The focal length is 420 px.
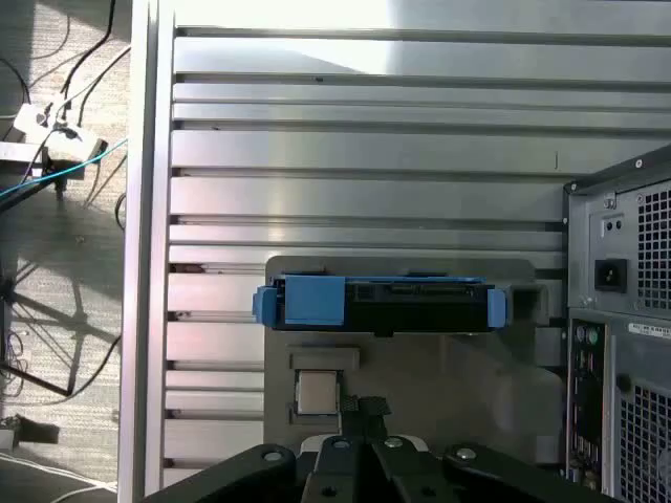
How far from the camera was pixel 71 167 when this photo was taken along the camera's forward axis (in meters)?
1.172

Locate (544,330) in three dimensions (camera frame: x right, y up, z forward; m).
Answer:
(0.174, -0.061, 0.340)

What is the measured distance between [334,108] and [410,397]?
0.246 m

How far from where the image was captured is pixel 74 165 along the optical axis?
1172 millimetres

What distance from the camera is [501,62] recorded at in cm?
35.2

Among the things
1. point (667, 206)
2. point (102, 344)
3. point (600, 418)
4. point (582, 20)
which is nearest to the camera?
point (667, 206)

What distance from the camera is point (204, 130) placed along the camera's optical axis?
0.351m

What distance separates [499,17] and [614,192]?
0.178 meters

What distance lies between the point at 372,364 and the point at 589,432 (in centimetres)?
16.5

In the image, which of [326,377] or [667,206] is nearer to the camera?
[667,206]

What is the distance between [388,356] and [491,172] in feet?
0.575

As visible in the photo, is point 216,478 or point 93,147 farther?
point 93,147

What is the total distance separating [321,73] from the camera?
352 mm

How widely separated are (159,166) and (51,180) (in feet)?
3.433

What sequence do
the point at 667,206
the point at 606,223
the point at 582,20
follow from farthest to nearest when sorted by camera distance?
the point at 582,20 → the point at 606,223 → the point at 667,206

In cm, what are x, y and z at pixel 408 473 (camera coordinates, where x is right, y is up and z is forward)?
(1.8, -5.1, 9.7)

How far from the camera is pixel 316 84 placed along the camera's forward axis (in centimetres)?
35.2

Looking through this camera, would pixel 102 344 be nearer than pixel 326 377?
No

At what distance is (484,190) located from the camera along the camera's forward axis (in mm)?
347

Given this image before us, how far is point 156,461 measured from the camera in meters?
0.337

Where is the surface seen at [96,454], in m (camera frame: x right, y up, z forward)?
(-0.667, -0.560, 1.163)

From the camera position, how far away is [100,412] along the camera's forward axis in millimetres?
1165

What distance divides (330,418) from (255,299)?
17.5 cm
